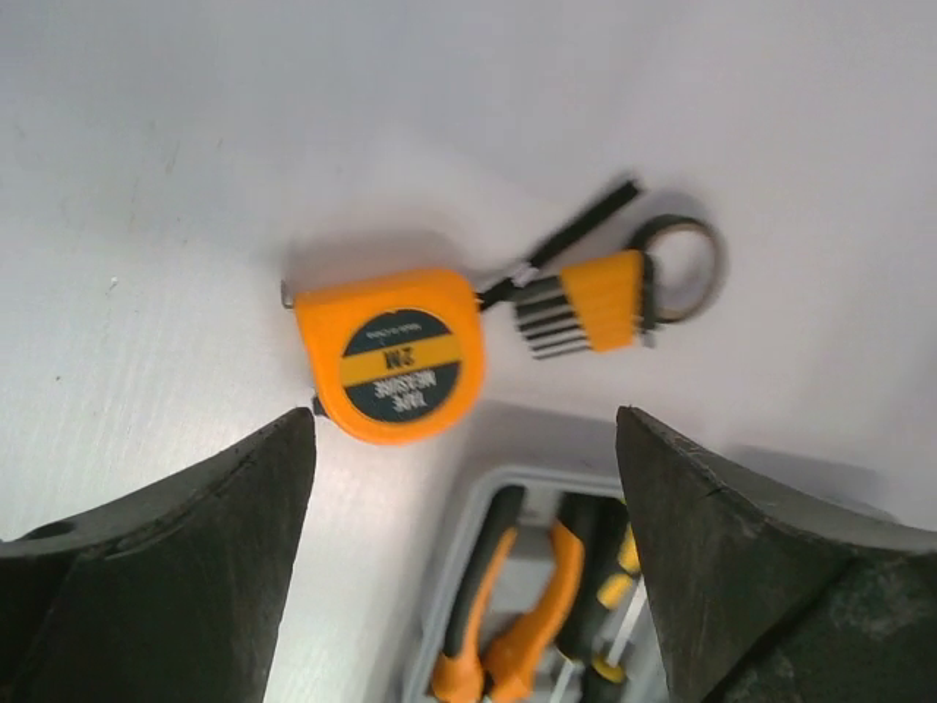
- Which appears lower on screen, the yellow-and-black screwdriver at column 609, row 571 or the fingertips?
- the yellow-and-black screwdriver at column 609, row 571
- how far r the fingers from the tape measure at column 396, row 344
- 4.9 cm
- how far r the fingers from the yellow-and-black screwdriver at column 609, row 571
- 13.3 cm
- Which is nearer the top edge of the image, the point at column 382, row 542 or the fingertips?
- the fingertips
